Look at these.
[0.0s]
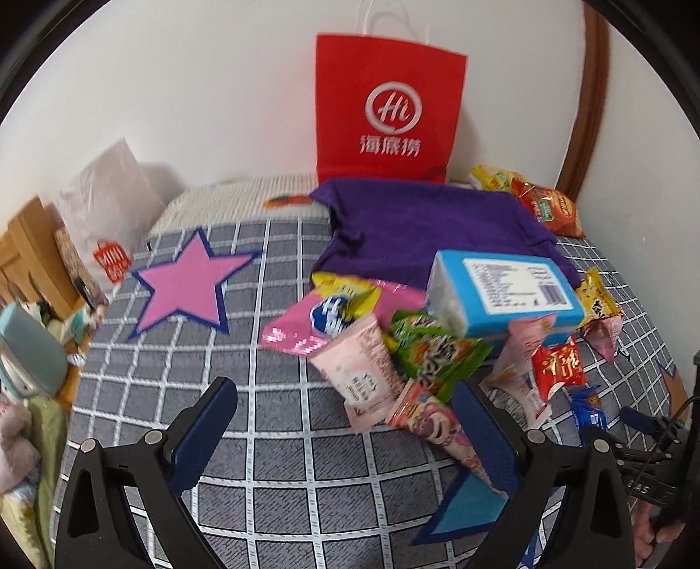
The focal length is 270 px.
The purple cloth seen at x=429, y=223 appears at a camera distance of 14.3 inches.
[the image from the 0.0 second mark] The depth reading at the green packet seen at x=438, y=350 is 7.1 inches.
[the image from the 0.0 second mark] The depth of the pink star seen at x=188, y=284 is 10.6 inches.
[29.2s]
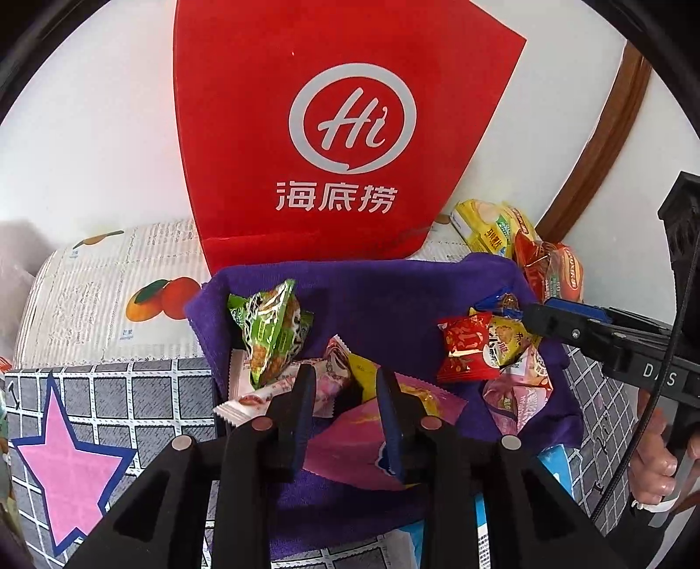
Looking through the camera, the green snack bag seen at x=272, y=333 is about 6.1 inches away.
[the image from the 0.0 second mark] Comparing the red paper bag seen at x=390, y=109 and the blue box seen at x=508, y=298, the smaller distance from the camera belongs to the blue box.
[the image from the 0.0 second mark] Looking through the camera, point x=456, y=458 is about 6.3 inches away.
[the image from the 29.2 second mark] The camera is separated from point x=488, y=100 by 5.3 inches.
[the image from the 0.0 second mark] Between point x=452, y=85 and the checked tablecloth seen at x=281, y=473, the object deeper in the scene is point x=452, y=85.
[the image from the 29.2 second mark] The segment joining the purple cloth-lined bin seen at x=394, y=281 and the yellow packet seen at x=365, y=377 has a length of 4.1 inches.
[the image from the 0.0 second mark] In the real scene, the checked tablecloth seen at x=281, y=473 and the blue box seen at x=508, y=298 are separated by 8.7 inches, point to point.
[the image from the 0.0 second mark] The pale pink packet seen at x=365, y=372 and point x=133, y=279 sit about 12.5 inches from each other.
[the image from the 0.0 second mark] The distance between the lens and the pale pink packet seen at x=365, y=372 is 7.0 inches.
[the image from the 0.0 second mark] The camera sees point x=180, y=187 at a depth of 17.8 inches.
